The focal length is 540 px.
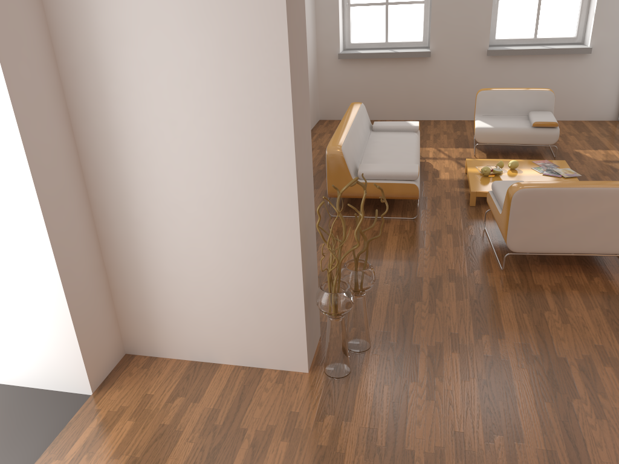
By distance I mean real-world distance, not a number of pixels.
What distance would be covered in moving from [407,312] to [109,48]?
230cm

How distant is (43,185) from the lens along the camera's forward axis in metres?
2.45

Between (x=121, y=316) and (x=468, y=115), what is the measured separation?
6.35m

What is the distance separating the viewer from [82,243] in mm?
2753

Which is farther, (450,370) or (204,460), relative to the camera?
(450,370)

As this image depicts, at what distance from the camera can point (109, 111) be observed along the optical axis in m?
2.55

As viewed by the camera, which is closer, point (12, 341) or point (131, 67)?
point (131, 67)

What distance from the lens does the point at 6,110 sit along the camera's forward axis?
2261 mm

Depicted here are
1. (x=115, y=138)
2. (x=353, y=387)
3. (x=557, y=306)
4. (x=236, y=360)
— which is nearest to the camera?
(x=115, y=138)

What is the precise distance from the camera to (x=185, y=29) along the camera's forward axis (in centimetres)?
231

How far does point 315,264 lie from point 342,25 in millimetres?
6033

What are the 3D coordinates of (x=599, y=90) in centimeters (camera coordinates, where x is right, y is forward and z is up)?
(403, 745, 196)

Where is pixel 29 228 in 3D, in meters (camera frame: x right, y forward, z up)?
(-1.31, 2.51, 0.02)

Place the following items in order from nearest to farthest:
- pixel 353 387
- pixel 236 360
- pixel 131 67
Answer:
pixel 131 67 < pixel 353 387 < pixel 236 360

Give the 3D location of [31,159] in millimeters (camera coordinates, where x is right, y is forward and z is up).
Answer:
(-1230, 2370, 319)

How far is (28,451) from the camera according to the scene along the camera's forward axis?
3457mm

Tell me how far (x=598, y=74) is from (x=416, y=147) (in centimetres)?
359

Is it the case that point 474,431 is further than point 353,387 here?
No

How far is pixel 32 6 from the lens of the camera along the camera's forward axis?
2.34 metres

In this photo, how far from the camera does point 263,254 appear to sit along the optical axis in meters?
2.71

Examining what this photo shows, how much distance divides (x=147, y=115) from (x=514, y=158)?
16.0 feet

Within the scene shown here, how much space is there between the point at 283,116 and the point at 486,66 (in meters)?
6.14

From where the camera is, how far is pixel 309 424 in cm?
262
